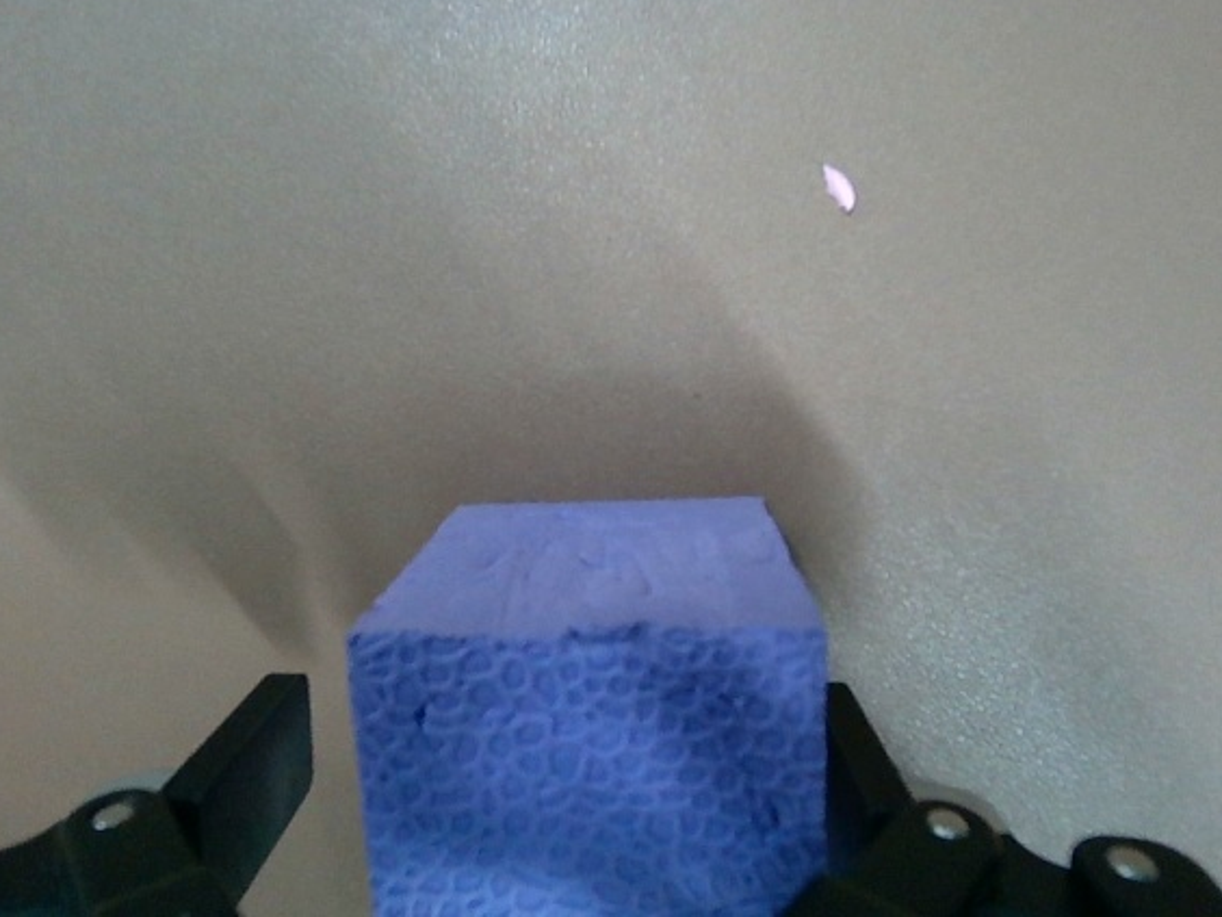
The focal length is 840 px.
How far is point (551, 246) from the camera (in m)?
0.155
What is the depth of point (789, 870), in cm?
10.4
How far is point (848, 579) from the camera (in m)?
0.161
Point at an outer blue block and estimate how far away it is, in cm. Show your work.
Pixel: (588, 683)
Opposite edges: (354, 707), (822, 707)
Span in the image = 822 - 354 = 468 px
Physical span ≈ 5.8 cm
Distance from the camera = focal length · physical span / span in the image = 840 · 5.8 / 468 = 10.4 cm
